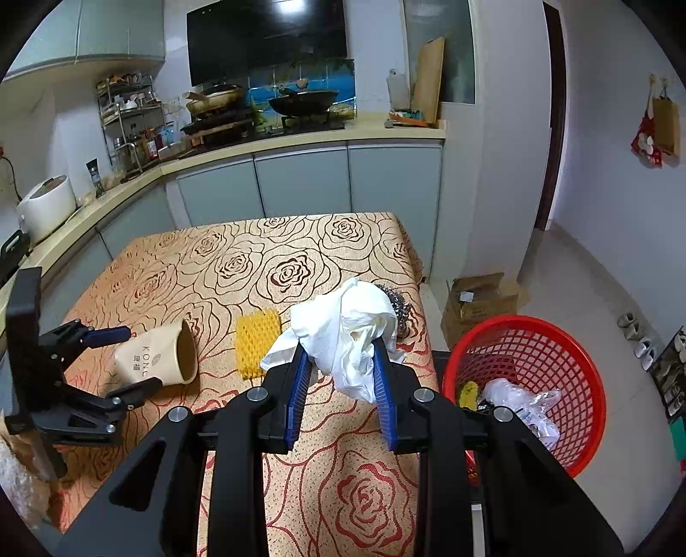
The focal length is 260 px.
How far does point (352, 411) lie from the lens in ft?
0.662

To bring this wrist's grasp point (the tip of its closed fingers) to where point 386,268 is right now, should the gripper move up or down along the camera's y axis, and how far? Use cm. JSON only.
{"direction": "up", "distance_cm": 5.4}

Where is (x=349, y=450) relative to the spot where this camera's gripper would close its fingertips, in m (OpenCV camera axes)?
(0.006, 0.095, 0.045)

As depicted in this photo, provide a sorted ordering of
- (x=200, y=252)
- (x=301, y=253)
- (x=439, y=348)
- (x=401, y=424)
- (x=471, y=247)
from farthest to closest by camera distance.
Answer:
1. (x=439, y=348)
2. (x=471, y=247)
3. (x=200, y=252)
4. (x=301, y=253)
5. (x=401, y=424)

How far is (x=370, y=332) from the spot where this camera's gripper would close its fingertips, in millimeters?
27

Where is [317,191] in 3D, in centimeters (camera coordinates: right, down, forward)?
(-9.0, -35.7, 100.6)

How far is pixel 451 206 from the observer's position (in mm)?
947

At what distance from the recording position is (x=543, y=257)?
4.803 ft

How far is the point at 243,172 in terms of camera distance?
931 millimetres

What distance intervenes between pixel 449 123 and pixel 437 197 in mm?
335

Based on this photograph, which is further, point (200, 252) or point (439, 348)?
point (439, 348)

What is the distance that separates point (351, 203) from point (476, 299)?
2.114 ft

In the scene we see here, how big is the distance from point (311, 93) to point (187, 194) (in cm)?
67.6

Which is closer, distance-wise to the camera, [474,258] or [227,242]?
[227,242]

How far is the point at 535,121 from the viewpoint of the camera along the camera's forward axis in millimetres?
569

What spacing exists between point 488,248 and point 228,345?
3.123 feet

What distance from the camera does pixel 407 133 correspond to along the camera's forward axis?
0.874 meters

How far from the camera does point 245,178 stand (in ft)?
3.107

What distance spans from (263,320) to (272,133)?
1.027 m

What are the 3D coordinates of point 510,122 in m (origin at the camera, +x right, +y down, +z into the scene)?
(0.536, -0.500, 0.589)

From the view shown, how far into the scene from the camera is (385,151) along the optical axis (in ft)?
3.007

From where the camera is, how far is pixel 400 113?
1177 millimetres

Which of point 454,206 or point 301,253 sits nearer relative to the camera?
point 301,253

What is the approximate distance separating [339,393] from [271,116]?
1.513 metres

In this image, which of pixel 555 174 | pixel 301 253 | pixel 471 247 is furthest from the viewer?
pixel 555 174

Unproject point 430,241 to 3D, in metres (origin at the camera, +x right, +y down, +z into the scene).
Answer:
(0.423, -0.189, 1.185)

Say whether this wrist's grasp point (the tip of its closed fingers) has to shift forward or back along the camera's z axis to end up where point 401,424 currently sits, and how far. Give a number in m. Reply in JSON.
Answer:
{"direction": "back", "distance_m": 0.061}
